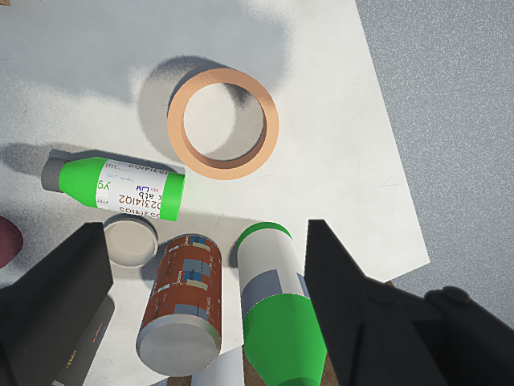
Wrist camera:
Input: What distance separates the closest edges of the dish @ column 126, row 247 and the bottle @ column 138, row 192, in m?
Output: 0.015
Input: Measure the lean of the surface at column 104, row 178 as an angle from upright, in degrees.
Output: 54
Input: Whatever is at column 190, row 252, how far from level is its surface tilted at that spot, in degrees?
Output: 90
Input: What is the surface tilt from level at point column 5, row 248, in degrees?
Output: 0
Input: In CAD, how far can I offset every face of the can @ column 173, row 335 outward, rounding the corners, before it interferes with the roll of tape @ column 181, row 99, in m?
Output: 0.075
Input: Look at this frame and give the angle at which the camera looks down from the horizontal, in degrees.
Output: 66
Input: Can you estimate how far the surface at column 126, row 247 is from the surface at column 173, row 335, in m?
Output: 0.135
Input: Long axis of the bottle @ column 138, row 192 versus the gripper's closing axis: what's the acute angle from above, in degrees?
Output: 14
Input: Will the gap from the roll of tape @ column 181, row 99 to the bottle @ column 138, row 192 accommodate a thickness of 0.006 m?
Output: Yes
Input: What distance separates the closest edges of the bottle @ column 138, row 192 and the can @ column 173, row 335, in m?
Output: 0.031
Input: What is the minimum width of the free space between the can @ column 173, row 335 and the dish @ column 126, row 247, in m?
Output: 0.007
